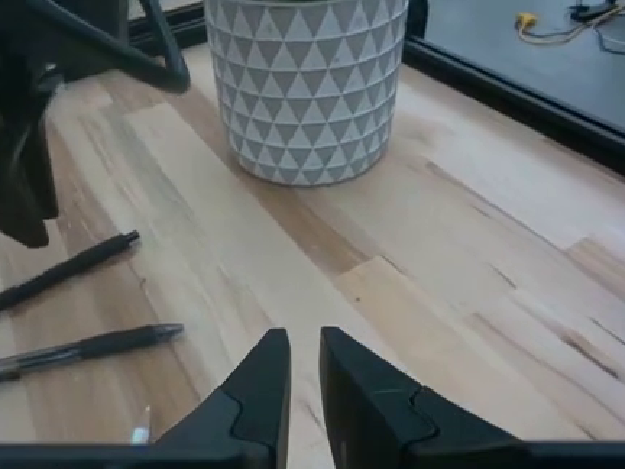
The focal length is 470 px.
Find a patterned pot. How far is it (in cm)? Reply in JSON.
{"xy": [307, 55], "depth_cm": 27.1}
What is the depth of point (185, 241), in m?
0.314
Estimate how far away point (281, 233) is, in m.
0.312
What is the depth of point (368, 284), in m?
0.277
